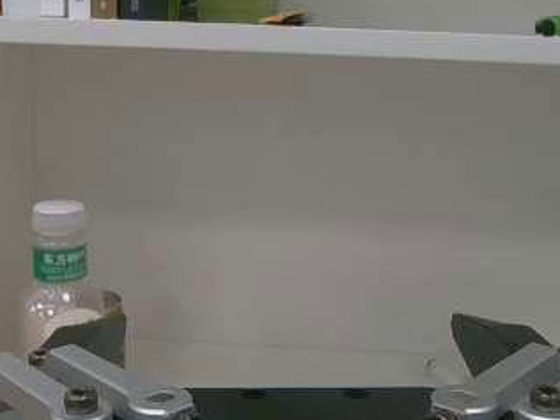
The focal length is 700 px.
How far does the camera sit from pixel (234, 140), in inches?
Close to 28.7 inches.
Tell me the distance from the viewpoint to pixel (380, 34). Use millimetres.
Roughly 462 millimetres.
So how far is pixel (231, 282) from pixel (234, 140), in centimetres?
Roughly 15.6 centimetres in a straight line.
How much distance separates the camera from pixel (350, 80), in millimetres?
Pixel (350, 80) sits about 710 millimetres away.
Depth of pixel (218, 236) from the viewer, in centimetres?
Close to 75.4 centimetres.
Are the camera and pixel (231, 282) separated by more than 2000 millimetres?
No
